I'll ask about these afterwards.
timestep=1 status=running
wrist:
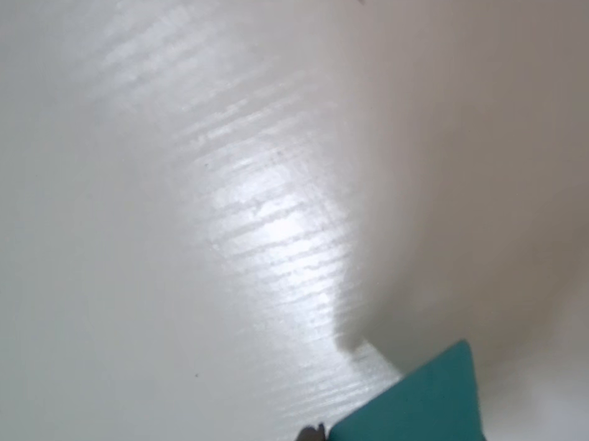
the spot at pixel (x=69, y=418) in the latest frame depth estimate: 14.9 cm.
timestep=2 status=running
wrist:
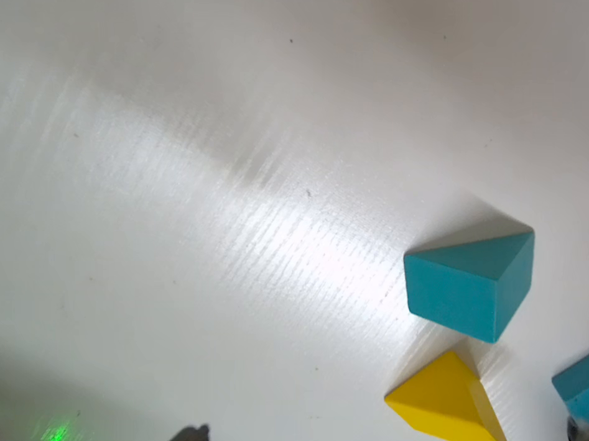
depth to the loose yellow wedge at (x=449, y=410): 16.7 cm.
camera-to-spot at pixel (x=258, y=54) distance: 14.2 cm.
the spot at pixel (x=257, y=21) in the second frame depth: 13.8 cm.
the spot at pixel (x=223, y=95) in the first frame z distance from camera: 8.2 cm.
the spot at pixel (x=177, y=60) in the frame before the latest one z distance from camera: 8.1 cm.
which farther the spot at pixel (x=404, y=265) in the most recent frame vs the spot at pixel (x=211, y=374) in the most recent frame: The spot at pixel (x=211, y=374) in the most recent frame.
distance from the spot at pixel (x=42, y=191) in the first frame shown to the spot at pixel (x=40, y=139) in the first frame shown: 1.2 cm.
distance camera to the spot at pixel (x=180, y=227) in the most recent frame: 16.8 cm.
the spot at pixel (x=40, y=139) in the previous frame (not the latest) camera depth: 9.7 cm.
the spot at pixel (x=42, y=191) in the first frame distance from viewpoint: 10.4 cm.
